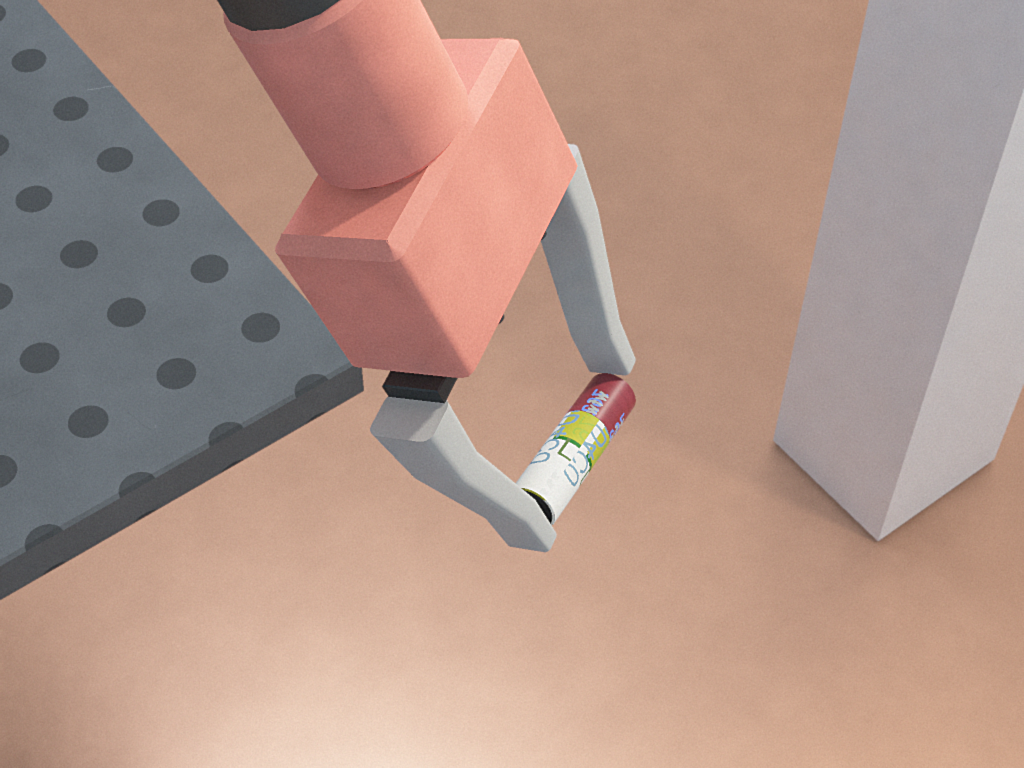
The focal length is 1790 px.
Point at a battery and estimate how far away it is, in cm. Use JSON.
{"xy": [577, 443], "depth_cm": 60.9}
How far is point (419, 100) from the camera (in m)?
0.48
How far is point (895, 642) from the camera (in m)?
1.89
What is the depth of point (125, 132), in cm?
104.0
